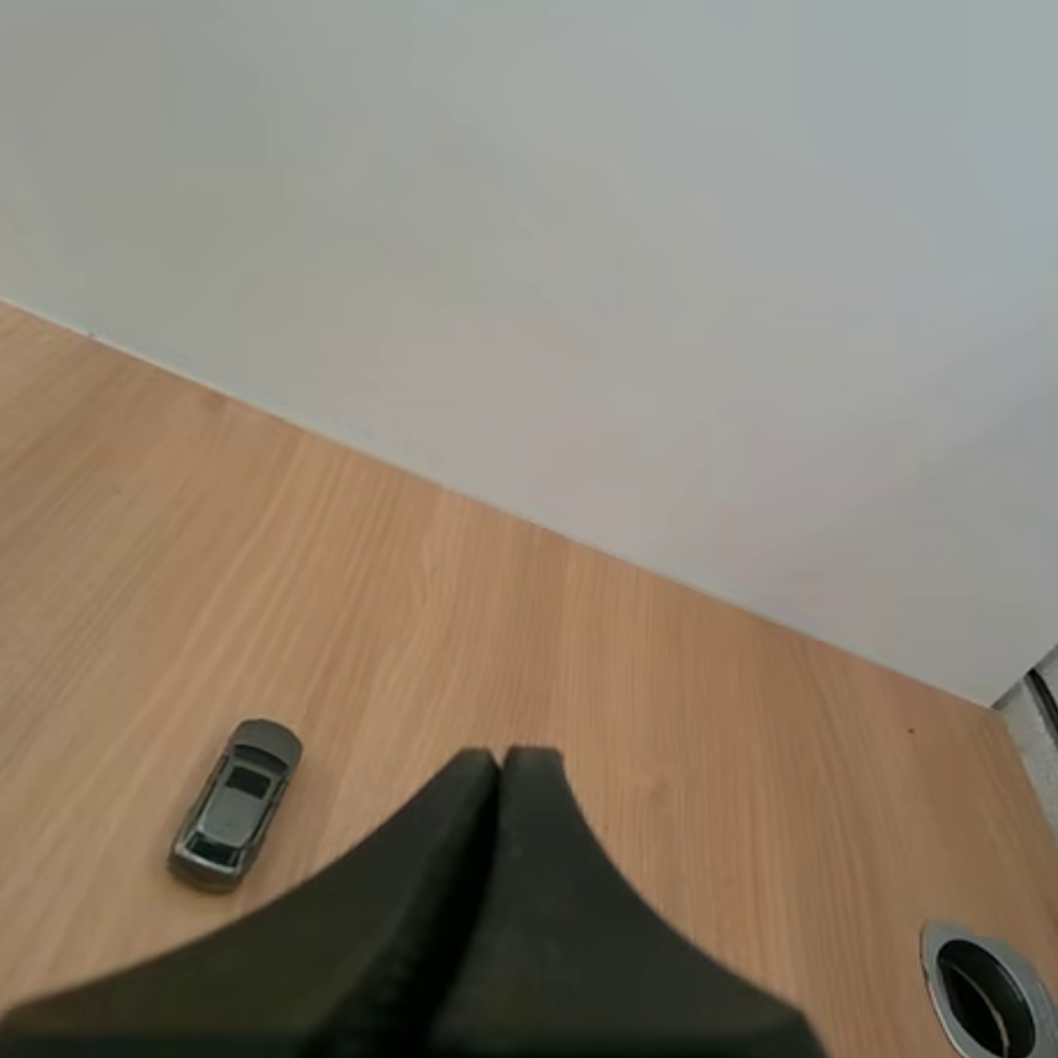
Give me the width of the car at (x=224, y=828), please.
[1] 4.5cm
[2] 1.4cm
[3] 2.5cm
[3] 2.5cm
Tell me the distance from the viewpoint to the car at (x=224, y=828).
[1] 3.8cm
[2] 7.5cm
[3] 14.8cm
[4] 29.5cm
[4] 29.5cm
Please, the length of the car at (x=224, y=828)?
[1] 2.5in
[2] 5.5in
[1] 2.5in
